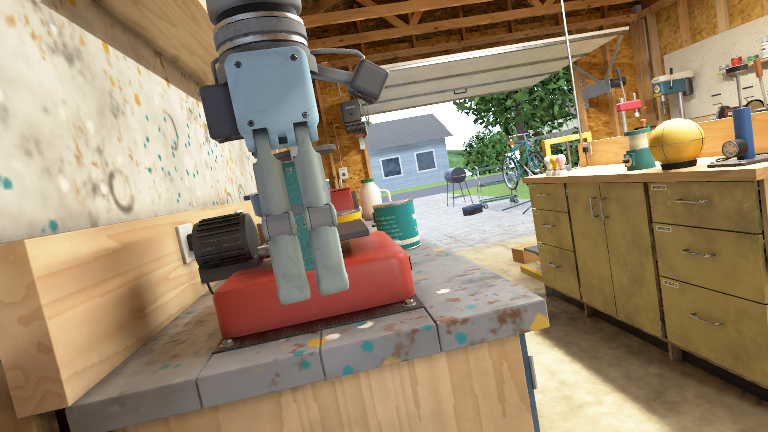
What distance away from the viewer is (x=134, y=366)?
58.4cm

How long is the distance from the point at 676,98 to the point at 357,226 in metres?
5.55

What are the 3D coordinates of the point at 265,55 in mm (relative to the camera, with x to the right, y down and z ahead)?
(-74, -100, 260)

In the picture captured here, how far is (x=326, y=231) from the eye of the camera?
266mm

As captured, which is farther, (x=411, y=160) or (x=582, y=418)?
(x=411, y=160)

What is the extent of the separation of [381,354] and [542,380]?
1773mm

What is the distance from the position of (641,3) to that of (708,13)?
3.185 feet

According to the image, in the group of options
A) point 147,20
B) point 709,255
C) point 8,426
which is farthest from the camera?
point 709,255

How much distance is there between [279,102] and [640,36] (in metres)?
6.30

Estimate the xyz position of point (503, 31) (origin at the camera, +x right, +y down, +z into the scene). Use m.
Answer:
(1.457, -2.250, 5.114)

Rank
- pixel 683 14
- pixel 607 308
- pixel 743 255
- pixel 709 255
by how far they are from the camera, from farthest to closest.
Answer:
pixel 683 14 > pixel 607 308 > pixel 709 255 > pixel 743 255

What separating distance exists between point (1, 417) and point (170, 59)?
3.296 ft

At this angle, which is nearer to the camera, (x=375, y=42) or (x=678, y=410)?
(x=678, y=410)

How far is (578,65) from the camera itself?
16.948 ft

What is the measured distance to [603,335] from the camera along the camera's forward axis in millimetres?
2343

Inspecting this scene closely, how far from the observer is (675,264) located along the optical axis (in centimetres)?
179.9

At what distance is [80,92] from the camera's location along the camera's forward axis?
723mm

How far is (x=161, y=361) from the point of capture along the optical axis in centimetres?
58.4

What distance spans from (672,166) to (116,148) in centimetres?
197.0

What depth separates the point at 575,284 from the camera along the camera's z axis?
2.64m

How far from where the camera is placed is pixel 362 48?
484.5 cm

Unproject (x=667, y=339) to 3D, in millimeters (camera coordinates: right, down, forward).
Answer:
(1323, 576, 1957)
